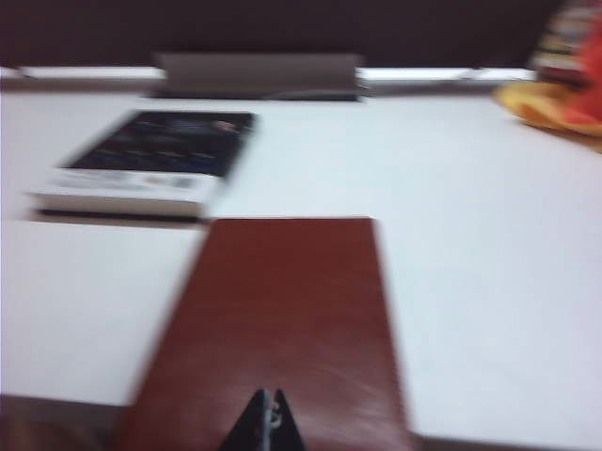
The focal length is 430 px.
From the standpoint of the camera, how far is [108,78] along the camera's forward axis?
0.853 meters

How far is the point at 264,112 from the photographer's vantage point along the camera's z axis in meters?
0.664

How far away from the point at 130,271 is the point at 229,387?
16.3cm

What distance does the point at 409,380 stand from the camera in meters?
0.254

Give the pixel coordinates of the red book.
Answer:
(283,320)

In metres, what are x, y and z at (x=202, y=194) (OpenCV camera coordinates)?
(-0.098, -0.028, 0.403)

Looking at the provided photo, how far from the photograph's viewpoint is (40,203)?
417 millimetres

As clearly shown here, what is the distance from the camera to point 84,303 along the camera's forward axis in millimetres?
315

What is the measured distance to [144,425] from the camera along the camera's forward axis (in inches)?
8.34

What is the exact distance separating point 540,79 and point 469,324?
0.528 metres

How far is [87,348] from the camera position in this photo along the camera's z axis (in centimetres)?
28.0

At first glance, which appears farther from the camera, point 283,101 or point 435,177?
point 283,101

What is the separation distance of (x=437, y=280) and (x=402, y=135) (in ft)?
0.969

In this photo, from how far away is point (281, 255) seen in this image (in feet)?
1.066

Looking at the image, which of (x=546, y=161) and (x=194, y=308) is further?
(x=546, y=161)

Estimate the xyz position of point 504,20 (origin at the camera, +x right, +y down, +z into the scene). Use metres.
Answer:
(0.332, -0.342, 0.718)

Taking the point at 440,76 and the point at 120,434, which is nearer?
the point at 120,434

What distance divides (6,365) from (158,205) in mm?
176
